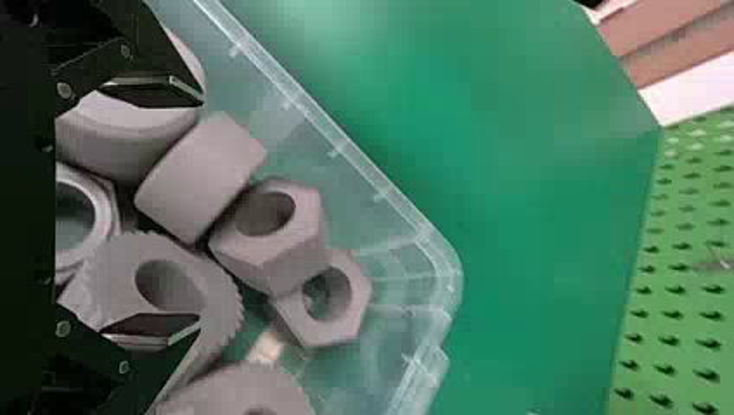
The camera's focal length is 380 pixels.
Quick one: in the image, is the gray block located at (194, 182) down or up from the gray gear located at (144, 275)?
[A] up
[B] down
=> [A]
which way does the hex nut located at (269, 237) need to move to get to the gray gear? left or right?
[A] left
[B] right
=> [A]
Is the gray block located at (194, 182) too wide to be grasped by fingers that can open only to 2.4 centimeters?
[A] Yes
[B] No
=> [A]
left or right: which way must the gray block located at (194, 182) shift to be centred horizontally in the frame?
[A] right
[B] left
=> [A]
